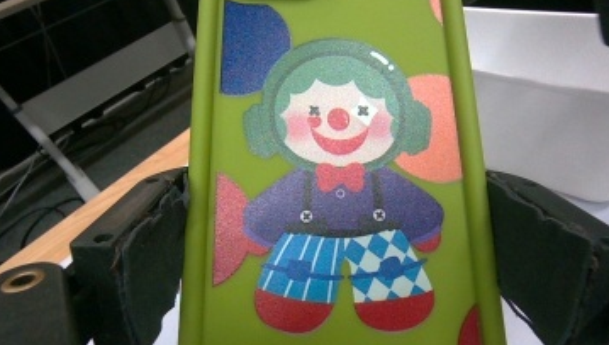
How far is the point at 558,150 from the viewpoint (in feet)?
0.82

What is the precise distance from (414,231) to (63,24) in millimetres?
1948

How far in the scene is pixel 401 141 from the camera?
0.295 ft

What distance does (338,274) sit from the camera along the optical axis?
0.270 feet

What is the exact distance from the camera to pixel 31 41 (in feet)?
4.95

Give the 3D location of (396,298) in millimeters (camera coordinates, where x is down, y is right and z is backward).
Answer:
(28, 20, -82)

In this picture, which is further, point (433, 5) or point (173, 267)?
point (433, 5)

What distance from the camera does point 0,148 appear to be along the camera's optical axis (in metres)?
1.75

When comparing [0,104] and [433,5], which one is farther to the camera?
[0,104]

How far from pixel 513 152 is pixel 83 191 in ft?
5.38

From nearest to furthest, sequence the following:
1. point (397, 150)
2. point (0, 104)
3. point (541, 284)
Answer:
point (541, 284), point (397, 150), point (0, 104)

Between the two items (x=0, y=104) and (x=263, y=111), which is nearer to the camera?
(x=263, y=111)

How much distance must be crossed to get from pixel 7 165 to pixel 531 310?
7.562 ft

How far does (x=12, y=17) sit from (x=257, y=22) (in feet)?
6.05

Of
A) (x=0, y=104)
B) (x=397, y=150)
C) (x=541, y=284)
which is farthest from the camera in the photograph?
(x=0, y=104)

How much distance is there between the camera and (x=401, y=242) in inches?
3.30

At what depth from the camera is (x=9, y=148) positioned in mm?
1777

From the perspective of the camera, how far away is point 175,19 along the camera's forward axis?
5.389 ft

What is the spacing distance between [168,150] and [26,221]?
4.711 ft

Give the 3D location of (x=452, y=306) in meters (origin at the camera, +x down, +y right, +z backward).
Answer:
(0.030, 0.033, -0.082)

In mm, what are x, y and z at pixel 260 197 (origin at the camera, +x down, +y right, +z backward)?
(6, -10, -86)

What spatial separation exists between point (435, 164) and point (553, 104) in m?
0.19

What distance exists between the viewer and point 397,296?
0.08m
